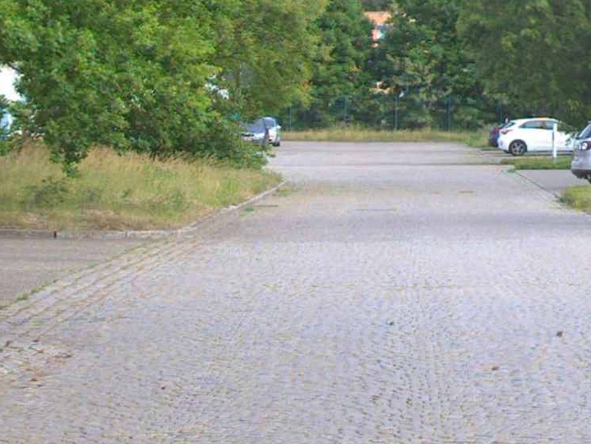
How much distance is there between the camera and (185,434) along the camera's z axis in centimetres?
1311

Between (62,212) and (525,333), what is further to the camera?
(62,212)

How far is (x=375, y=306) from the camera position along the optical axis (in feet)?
70.7

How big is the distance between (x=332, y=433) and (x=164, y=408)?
145cm

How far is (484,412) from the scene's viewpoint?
1409cm

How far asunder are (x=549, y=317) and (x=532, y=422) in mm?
6645

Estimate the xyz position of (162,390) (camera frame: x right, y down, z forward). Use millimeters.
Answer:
(-741, 931, 15307)

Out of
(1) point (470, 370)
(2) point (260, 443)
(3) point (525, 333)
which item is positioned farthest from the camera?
(3) point (525, 333)

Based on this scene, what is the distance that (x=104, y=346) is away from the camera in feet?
59.7

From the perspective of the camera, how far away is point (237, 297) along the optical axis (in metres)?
23.0

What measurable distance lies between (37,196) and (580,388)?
23761mm

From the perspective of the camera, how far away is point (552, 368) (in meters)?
16.5

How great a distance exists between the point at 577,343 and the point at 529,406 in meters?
3.99

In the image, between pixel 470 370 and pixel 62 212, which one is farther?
pixel 62 212

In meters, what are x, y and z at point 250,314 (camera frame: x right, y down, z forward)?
(-0.35, 0.70, 20.99)

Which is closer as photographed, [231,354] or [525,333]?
[231,354]

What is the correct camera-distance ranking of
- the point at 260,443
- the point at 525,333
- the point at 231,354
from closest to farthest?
the point at 260,443 < the point at 231,354 < the point at 525,333

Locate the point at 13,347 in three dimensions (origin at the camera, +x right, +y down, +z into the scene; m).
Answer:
(-1.77, 0.78, 17.31)

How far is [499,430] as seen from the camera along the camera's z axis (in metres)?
13.3

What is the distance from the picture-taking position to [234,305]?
2193cm

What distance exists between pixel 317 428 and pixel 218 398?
151cm

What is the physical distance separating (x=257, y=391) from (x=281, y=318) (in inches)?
201

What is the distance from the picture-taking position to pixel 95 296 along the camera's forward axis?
23.2 metres
